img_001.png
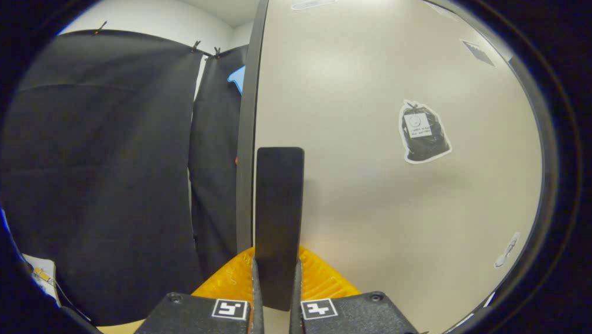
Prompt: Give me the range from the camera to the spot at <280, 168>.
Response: The spot at <280, 168> sits about 10.7 cm away.

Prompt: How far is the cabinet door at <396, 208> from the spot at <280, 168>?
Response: Somewhere around 8.9 cm.

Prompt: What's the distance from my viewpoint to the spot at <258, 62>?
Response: It's roughly 16.3 cm from the lens.

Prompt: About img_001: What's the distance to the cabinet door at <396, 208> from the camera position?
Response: That's 11.8 cm.

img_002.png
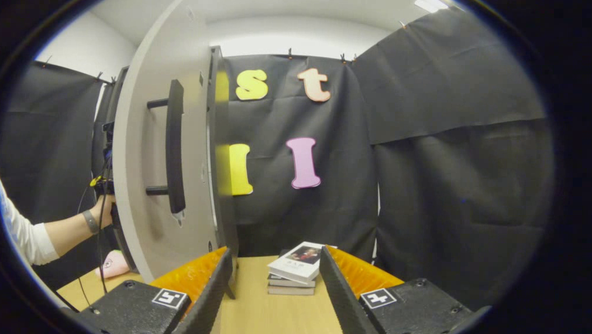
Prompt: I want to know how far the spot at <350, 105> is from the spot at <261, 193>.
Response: roughly 66.7 cm

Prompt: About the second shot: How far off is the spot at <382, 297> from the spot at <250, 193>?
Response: ~85.5 cm

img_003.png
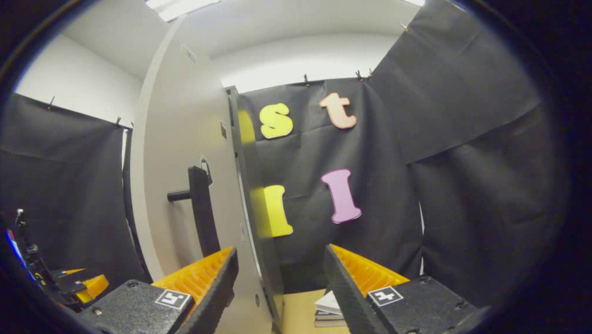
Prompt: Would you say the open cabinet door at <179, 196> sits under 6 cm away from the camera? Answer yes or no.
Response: no

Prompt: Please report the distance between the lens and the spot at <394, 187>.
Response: I'd estimate 76.2 cm.

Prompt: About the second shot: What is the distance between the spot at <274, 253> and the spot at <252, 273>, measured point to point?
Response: Best guess: 19.7 cm.

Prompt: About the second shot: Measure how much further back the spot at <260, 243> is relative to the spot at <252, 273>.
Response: 18.5 cm, approximately.

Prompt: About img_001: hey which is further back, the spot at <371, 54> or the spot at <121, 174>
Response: The spot at <121, 174> is deeper.

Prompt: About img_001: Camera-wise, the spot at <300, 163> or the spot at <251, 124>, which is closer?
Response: It's the spot at <300, 163>.

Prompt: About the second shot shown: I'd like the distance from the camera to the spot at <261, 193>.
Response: About 87.1 cm from the camera.

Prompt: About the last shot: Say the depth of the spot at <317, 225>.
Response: Its depth is about 81.1 cm.

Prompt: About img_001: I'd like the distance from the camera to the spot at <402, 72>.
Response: It's about 11.8 cm away.

